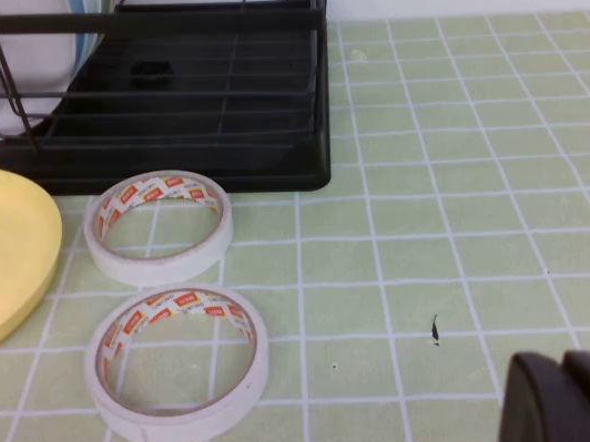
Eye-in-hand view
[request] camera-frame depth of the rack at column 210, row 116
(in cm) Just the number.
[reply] 46.4
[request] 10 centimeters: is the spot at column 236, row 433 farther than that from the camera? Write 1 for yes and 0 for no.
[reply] 1
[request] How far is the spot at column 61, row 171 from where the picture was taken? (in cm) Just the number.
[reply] 44.6
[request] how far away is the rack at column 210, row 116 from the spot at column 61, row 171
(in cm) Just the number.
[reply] 10.7
